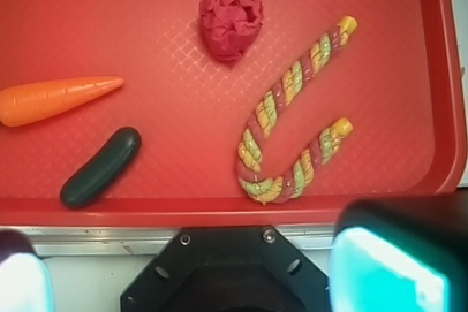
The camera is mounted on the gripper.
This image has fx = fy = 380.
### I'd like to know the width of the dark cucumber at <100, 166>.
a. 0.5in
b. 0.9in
b

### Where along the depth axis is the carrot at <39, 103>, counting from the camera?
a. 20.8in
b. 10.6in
b

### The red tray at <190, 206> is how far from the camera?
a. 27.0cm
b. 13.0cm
a

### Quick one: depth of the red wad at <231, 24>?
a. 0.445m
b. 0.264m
b

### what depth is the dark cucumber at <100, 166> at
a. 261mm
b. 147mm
a

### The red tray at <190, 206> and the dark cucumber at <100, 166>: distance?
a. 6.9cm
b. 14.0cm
a

